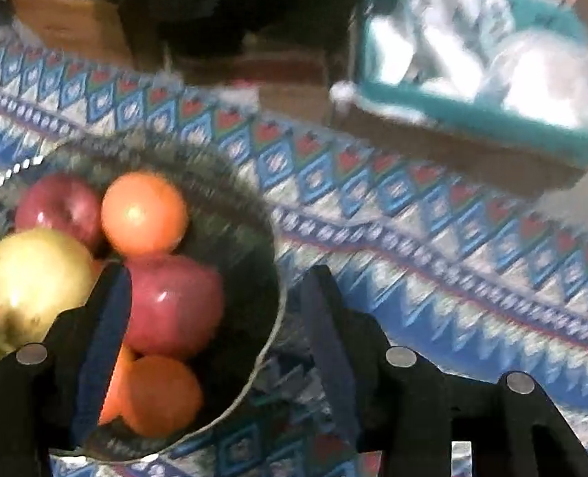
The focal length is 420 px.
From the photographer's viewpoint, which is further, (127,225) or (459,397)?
(127,225)

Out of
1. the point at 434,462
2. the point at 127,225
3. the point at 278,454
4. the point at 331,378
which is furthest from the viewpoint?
the point at 127,225

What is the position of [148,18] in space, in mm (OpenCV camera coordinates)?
(-288, -447, 745)

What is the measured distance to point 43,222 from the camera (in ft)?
0.834

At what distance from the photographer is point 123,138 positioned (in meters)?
0.302

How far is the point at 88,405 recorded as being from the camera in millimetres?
72

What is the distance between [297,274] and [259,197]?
67mm

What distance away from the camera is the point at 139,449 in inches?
8.23

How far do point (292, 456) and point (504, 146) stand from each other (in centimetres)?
40.5

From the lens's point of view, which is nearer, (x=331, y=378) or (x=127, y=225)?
(x=331, y=378)

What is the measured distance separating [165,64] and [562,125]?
802 mm

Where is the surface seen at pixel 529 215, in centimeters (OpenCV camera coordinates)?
(20.0, -1.1, 31.8)

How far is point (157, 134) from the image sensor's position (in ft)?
0.986

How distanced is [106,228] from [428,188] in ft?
0.787

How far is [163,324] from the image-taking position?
9.10 inches

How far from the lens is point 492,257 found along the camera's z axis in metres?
0.310

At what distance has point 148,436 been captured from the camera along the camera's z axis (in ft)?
0.685

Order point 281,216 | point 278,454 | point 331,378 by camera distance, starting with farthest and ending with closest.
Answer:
point 281,216, point 278,454, point 331,378

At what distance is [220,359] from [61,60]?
353 mm

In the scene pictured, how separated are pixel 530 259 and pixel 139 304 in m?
0.294

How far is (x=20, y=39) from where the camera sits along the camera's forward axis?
28.83 inches

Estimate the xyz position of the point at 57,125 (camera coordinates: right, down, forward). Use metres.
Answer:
(-0.227, -0.105, 0.352)

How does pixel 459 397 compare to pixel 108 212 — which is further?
pixel 108 212
